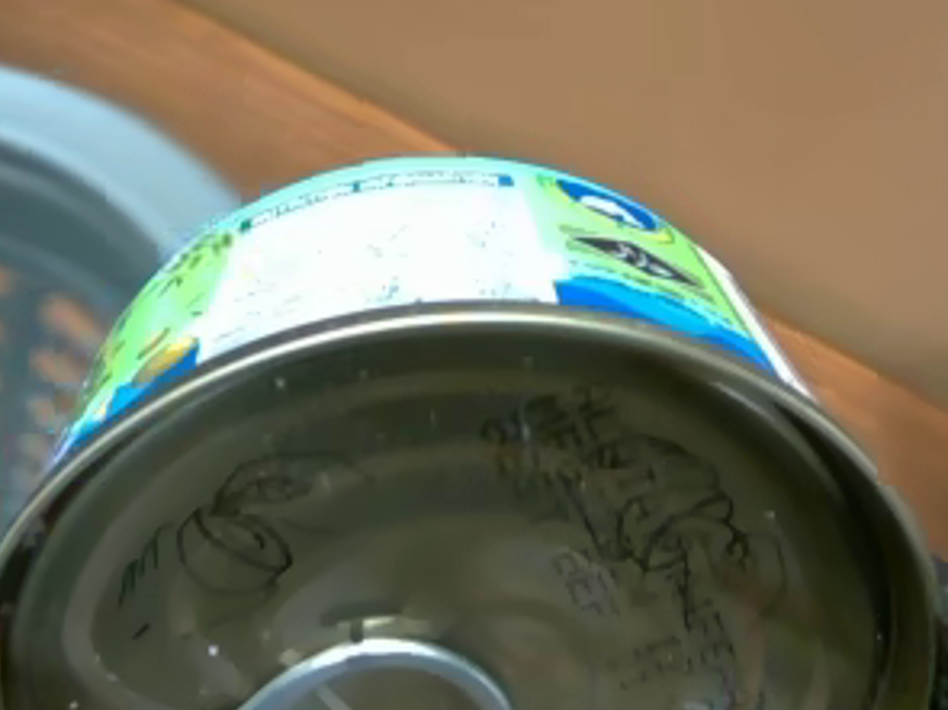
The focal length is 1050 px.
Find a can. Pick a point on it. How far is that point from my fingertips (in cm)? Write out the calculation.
Where the fingertips would meet: pixel (457, 612), depth ~ 9.5 cm
Can: pixel (461, 550), depth ~ 7.6 cm
Ahead = object depth - fingertip depth = 7.6 - 9.5 = -1.9 cm
Right of the fingertips ~ 0.0 cm
Down from the fingertips ~ -1.1 cm
Straight-line distance = sqrt(ahead**2 + right**2 + down**2) = sqrt((-1.9)**2 + 0.0**2 + (-1.1)**2) = 2.2 cm
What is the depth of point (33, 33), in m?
0.54
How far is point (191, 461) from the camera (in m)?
0.07
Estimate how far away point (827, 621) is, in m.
0.08
